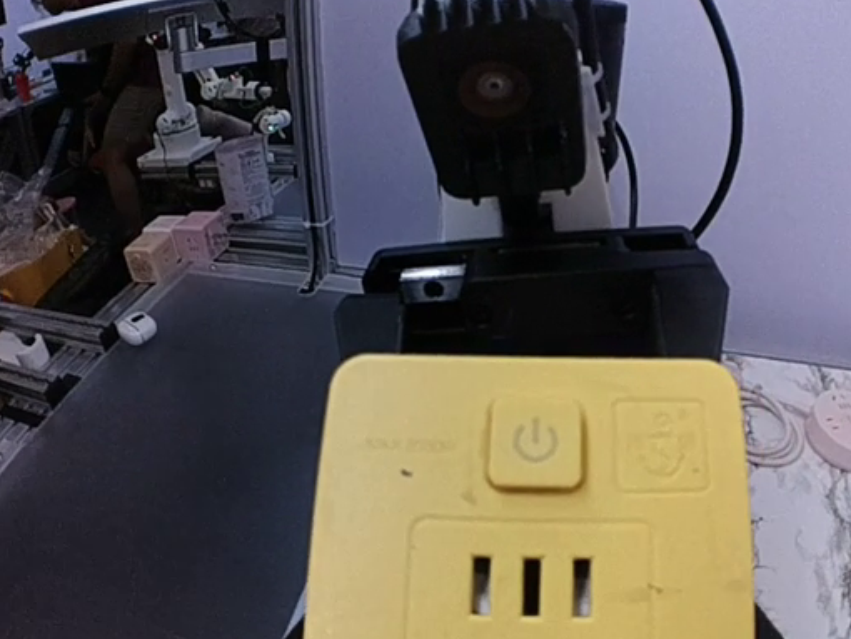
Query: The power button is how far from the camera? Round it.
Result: Approximately 3 inches.
